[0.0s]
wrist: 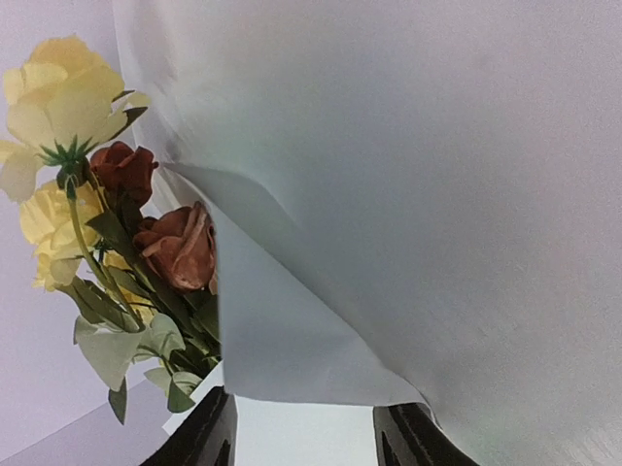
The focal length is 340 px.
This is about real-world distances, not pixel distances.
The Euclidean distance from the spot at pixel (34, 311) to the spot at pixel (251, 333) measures 409 mm.
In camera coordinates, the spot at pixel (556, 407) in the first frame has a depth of 48 mm.
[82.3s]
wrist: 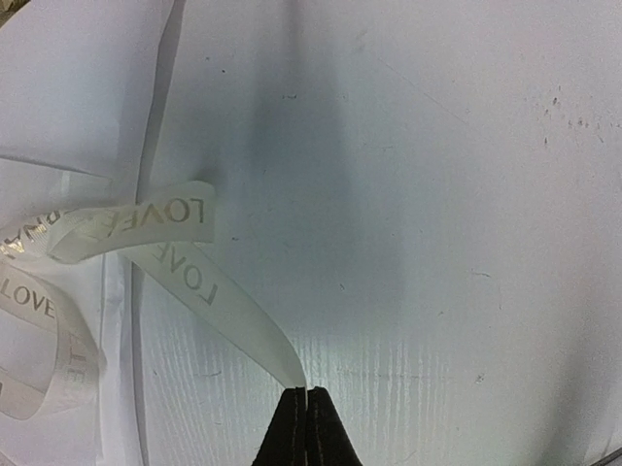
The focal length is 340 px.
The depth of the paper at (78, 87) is 162 mm.
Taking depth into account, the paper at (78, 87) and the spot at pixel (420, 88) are 204 mm apart.
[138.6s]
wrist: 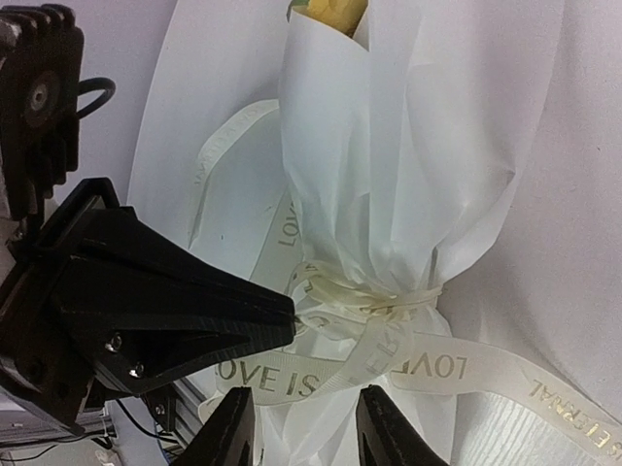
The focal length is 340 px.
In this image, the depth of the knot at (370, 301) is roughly 129 mm.
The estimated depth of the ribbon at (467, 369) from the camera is 127 mm.
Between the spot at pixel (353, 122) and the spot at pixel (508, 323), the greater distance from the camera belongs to the spot at pixel (508, 323).
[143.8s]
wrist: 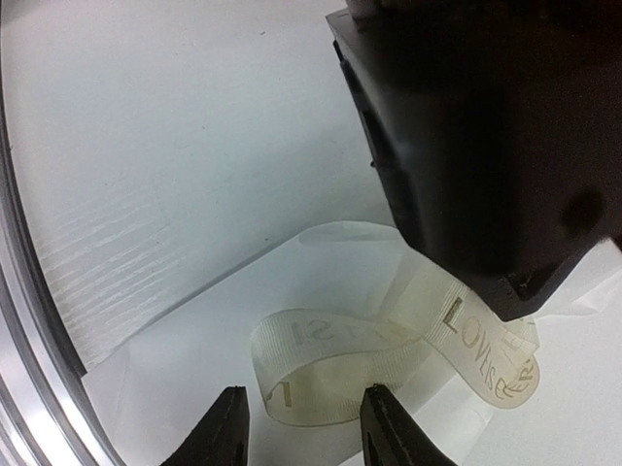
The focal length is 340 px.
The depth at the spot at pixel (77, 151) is 155 mm.
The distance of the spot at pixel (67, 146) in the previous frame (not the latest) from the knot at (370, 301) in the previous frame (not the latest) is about 119 mm.
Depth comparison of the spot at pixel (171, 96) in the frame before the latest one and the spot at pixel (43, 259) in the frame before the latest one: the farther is the spot at pixel (171, 96) in the frame before the latest one.
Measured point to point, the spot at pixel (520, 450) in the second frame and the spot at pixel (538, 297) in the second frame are 115 mm apart.
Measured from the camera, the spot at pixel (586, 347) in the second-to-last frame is 117 mm away.
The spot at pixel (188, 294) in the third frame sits 101 mm from the camera.
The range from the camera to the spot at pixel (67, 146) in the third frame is 77 mm.
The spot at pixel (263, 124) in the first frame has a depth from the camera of 90 mm.
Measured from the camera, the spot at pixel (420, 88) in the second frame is 164 mm away.
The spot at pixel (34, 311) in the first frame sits 325 mm from the camera.
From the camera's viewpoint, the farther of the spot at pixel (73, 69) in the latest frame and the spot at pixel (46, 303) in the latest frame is the spot at pixel (73, 69) in the latest frame.
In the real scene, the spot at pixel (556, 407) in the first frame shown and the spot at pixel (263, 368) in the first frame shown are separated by 73 mm, point to point.
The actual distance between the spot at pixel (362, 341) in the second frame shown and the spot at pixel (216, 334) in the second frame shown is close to 76 mm.
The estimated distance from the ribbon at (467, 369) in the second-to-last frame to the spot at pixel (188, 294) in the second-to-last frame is 118 mm.
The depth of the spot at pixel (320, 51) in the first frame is 60 mm.
